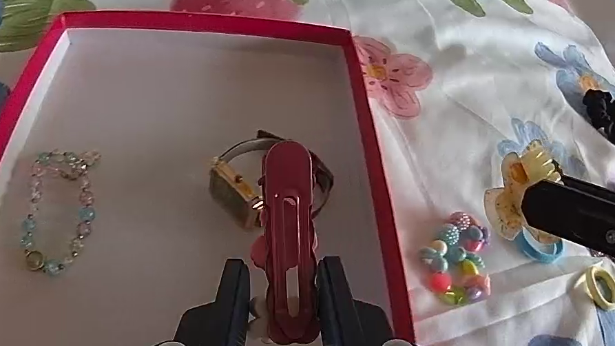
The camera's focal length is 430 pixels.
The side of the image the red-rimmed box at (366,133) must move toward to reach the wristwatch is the left.
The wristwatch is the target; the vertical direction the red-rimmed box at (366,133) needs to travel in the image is down.
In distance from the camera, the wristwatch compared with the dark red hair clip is farther.
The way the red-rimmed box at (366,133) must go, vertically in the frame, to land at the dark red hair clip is down.
